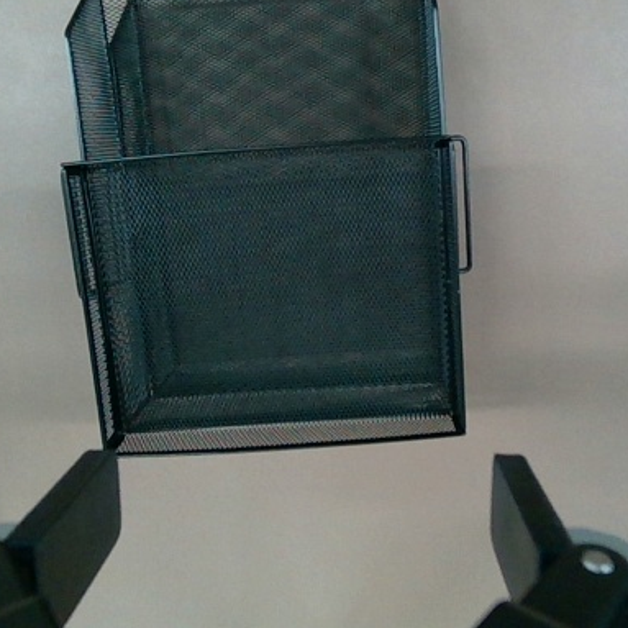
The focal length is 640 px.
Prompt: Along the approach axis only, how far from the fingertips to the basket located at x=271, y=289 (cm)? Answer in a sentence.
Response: It's 39.5 cm.

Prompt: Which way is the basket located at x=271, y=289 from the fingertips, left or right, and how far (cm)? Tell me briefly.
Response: Close to 5.8 cm to the left.

